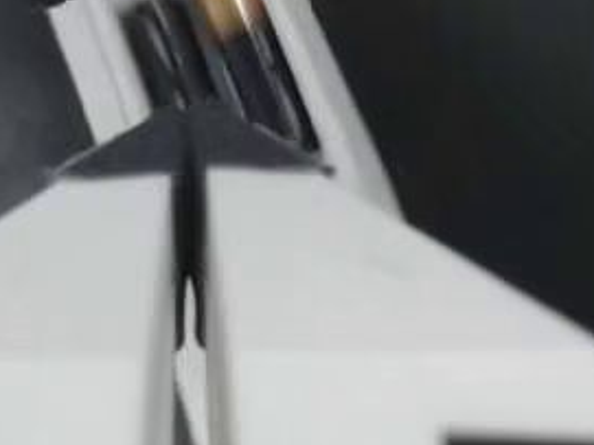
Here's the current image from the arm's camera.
Question: Find the difference in distance from the camera, the point at [202, 33] versus the point at [417, 424].
Answer: 22.0 centimeters.

Question: Which is further into the scene, the point at [389, 316] or the battery near [226, 20]?
Answer: The battery near [226, 20].

Question: Estimate depth: the point at [297, 310].
Answer: 7.5 centimeters.

Question: Any idea how far the point at [297, 310] is from the battery near [226, 20]?
Answer: 21.5 centimeters.

Question: Under 10 centimeters from the camera, the point at [496, 44]? Reply YES or NO.
Answer: NO.

Question: distance from camera to the point at [338, 86]?
Answer: 29.0 centimeters.

Question: What's the as-the-crow-flies distance from the point at [338, 86] to the point at [496, 44]?
Answer: 3.5 centimeters.

Question: So how far away from us is the point at [426, 419] in this picture?
Answer: 6.6 centimeters.

